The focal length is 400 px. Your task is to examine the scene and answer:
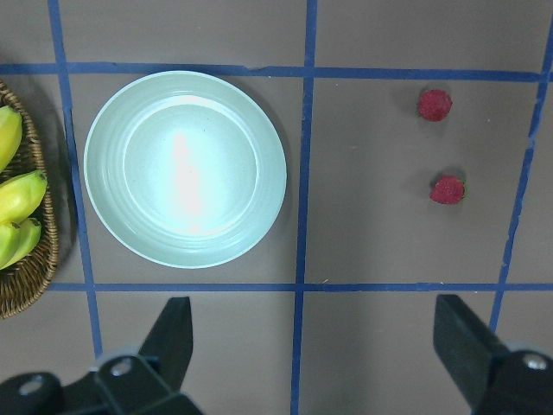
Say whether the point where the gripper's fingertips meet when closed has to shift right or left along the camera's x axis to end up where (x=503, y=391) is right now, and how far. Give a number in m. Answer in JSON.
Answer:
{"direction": "right", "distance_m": 0.035}

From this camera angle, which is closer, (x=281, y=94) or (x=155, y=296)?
(x=281, y=94)

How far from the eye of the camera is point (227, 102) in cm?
38.7

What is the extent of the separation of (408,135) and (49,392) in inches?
15.35

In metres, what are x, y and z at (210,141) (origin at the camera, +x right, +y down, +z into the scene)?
(-0.073, -0.065, 0.404)

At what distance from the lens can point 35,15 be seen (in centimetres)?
37.0

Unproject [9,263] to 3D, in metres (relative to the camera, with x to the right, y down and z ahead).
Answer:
(-0.258, 0.054, 0.380)

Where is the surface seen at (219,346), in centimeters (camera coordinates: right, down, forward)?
(-7.8, 16.8, 48.6)

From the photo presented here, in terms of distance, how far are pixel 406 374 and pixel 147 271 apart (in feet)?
1.123

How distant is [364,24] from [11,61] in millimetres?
336

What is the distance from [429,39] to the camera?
38.8 centimetres

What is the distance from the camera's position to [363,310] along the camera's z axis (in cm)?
47.8

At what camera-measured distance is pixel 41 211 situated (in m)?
0.392

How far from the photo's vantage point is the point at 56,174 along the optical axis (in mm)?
415

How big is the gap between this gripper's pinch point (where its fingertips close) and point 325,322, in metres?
0.339

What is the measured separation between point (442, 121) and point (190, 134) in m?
0.256

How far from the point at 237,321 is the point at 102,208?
0.647ft

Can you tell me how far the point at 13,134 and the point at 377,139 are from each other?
338 millimetres

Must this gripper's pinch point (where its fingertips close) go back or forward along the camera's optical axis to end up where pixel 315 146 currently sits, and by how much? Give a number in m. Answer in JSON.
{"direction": "forward", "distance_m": 0.257}

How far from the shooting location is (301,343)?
0.489 metres

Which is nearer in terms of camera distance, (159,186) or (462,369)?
(462,369)

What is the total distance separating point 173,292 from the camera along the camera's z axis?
462 mm

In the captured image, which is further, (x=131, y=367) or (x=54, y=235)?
(x=54, y=235)

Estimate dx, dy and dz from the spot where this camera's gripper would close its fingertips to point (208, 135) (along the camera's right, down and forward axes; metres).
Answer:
(-0.086, -0.109, 0.243)

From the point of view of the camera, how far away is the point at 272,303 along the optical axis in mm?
470

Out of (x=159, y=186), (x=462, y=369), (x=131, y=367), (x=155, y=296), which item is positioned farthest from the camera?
(x=155, y=296)

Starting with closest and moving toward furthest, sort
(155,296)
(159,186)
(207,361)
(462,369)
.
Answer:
1. (462,369)
2. (159,186)
3. (155,296)
4. (207,361)
